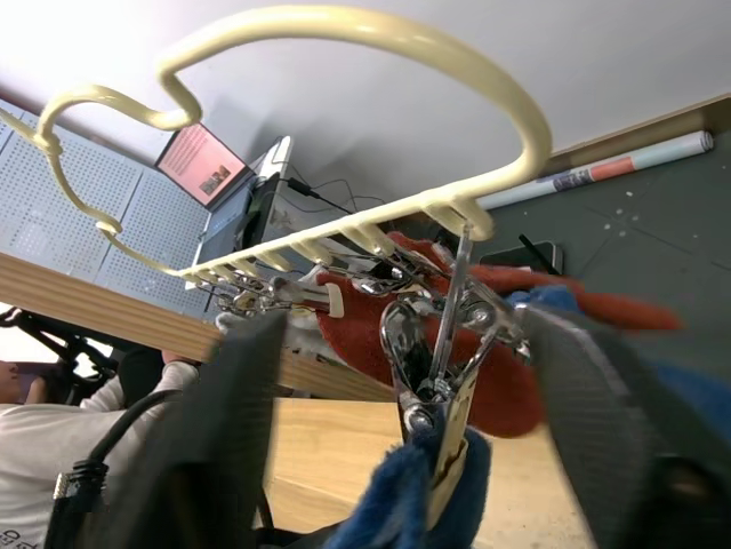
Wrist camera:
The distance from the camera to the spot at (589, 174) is 1214 millimeters.
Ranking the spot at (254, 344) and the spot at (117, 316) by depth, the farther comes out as the spot at (117, 316).
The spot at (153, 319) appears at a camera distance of 618 millimeters.
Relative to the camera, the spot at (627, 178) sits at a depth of 1149 millimeters.
